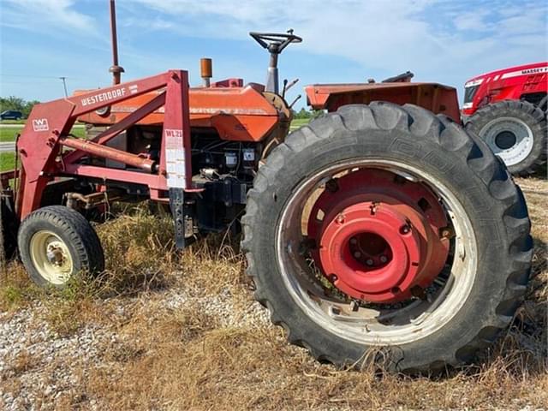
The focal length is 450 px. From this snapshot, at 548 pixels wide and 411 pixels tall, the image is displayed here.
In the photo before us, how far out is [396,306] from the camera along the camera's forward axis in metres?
2.55

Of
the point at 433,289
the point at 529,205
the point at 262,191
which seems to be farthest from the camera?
the point at 529,205

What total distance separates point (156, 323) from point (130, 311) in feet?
0.95

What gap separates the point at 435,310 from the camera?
2154mm

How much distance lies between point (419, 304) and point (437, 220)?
0.45 meters

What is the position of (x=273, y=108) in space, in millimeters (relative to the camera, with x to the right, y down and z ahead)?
(-3, -699, 3242)

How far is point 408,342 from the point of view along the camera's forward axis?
6.90 feet

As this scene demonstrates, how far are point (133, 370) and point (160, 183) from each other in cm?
128

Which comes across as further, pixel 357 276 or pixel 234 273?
pixel 234 273

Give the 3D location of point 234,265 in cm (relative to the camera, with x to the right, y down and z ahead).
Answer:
(-30, 45, 339)

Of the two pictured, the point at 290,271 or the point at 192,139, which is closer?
the point at 290,271

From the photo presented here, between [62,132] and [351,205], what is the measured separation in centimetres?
233

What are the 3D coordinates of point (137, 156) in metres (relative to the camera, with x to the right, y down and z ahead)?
(-0.97, -0.35, 3.21)

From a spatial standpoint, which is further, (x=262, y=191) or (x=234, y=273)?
(x=234, y=273)

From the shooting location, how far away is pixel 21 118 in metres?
49.3

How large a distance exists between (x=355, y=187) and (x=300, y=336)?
800 millimetres

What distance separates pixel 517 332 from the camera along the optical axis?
2453mm

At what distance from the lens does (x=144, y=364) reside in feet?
7.45

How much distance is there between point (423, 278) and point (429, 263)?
10 centimetres

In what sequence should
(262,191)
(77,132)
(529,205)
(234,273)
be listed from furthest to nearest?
(77,132) > (529,205) > (234,273) > (262,191)

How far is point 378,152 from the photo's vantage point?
2025mm

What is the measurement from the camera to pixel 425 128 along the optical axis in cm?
198

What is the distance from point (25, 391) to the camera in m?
2.15
